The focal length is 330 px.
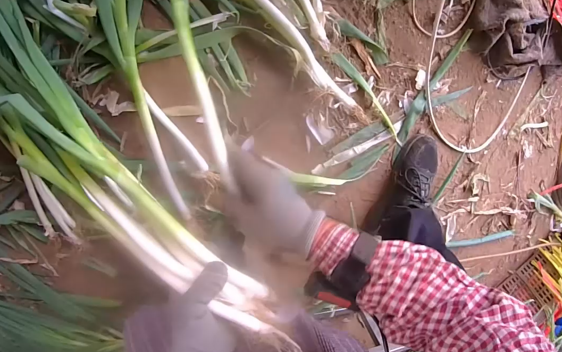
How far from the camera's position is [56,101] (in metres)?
0.290

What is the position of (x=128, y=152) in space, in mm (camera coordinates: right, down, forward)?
(-269, -42, 532)

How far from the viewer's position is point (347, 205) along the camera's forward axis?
0.663 metres

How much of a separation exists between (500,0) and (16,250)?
1198 millimetres

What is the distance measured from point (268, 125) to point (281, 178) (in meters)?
0.234

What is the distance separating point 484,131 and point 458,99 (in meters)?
0.123

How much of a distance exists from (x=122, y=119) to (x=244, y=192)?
29.5cm

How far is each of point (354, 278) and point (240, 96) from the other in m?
0.351

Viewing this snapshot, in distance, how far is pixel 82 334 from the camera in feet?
2.393

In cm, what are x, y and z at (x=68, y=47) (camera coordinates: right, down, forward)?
(-32.6, -19.9, 39.8)

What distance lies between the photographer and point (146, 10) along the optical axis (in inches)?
16.76

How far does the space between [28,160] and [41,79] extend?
3.90 inches

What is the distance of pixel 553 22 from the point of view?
48.7cm

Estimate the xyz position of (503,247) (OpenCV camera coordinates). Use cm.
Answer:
(77.4, 24.4, 92.5)

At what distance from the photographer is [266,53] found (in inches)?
19.71

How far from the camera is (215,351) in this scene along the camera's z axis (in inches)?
11.79

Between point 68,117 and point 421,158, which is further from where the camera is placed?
point 421,158

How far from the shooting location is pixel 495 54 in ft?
1.854

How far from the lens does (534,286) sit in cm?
91.9
